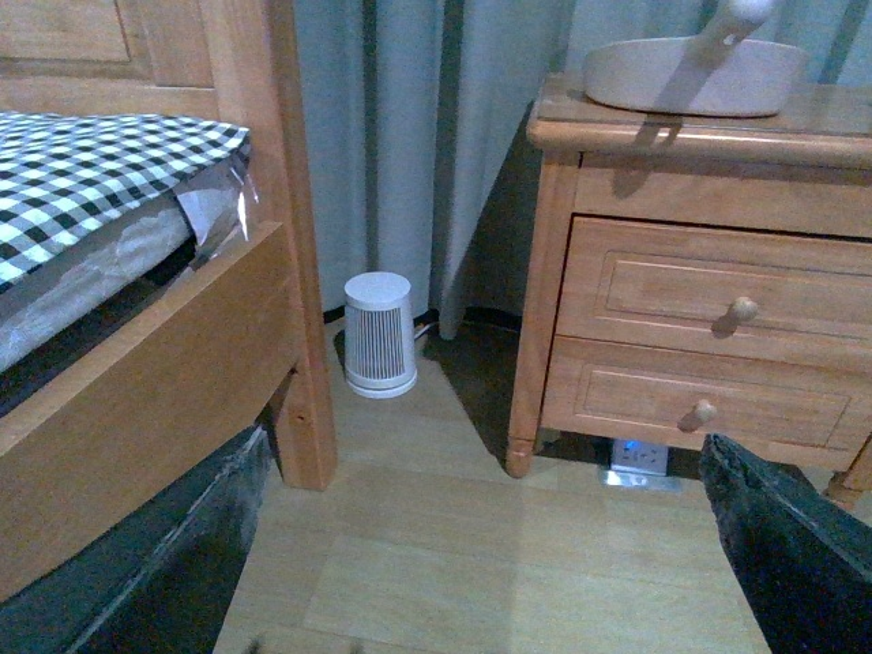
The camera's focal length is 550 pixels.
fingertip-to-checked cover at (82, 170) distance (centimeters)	35.5
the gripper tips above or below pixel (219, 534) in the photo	above
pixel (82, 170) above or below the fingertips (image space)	above
